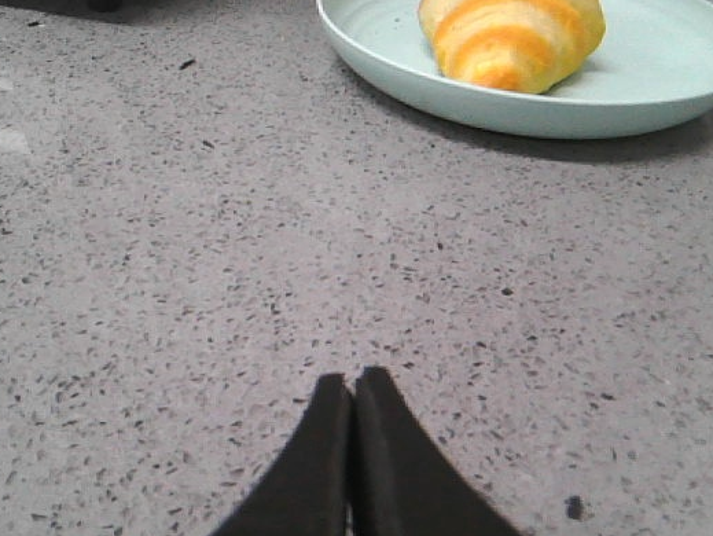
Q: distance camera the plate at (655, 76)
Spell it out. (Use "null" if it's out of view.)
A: Thirty-two centimetres.
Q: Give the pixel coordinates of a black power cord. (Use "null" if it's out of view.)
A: null
